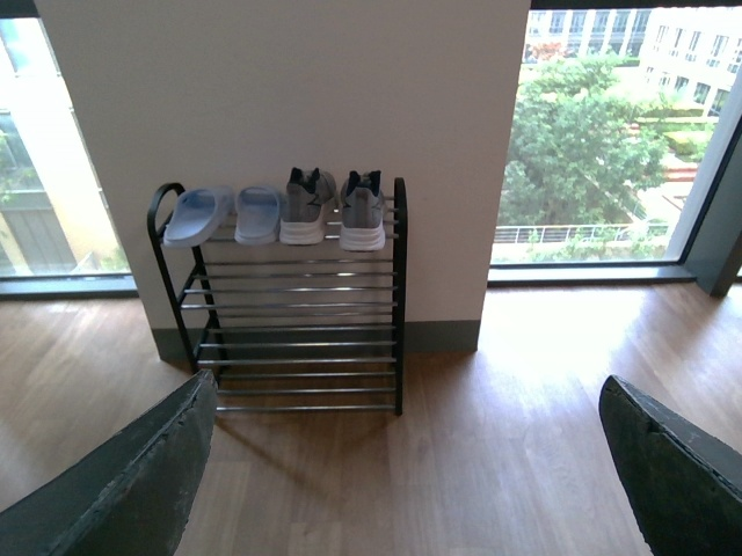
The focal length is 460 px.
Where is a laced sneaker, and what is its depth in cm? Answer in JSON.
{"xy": [310, 190], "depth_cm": 88.4}
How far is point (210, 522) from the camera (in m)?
0.87
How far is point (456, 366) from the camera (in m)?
1.25
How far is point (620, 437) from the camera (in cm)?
9.1
